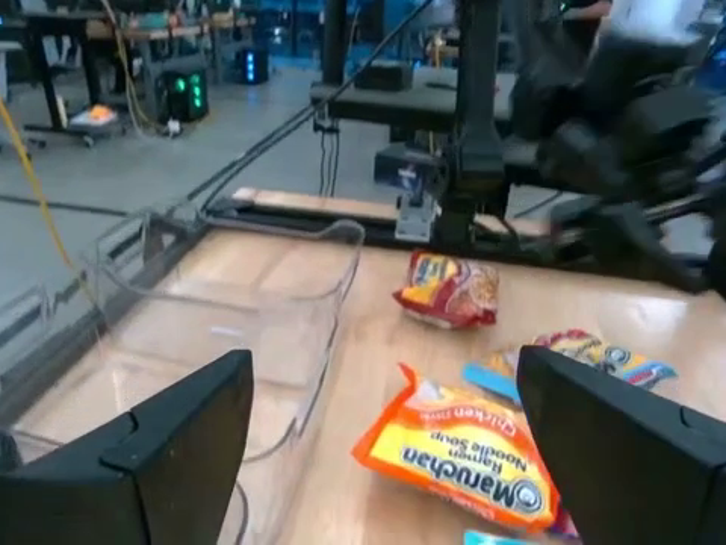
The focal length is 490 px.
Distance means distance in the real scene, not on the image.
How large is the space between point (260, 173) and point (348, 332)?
122.59 inches

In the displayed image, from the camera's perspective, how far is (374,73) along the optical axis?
1.090 meters

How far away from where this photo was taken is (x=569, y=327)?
0.578 meters

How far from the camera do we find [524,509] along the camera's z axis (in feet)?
1.077

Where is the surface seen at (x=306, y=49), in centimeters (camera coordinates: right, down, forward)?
(-66.6, -259.3, 567.0)

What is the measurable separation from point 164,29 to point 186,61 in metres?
0.488

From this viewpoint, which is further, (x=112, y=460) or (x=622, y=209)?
(x=622, y=209)

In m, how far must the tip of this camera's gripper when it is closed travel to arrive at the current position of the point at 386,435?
0.273

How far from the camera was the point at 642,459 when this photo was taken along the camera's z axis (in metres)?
0.071

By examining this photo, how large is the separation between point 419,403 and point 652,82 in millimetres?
306

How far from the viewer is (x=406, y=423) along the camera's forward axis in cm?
37.4

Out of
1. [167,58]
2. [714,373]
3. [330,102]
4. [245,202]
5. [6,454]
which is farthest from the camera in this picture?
[167,58]

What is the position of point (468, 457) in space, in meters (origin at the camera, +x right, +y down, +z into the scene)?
(0.073, 0.130, 0.346)

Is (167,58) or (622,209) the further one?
(167,58)

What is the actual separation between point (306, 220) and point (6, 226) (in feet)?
8.465

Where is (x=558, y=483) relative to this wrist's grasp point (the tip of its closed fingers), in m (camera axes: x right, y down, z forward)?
(0.032, 0.019, -0.017)

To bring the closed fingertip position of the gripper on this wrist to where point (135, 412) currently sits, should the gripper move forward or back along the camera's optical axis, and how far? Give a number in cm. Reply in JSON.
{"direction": "back", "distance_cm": 3.7}

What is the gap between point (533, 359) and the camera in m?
0.102

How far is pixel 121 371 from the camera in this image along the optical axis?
456mm

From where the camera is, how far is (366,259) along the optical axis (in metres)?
0.693

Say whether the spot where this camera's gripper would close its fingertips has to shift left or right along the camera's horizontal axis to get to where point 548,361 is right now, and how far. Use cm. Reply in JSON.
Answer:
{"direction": "right", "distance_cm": 3.2}

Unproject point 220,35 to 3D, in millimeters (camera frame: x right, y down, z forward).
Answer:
(-1620, -2675, 5450)

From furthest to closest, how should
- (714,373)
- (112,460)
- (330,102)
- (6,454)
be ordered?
(330,102), (714,373), (6,454), (112,460)

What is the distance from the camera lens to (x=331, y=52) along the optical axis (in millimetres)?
1100

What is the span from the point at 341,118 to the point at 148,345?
2.465 ft

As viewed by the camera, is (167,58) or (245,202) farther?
(167,58)
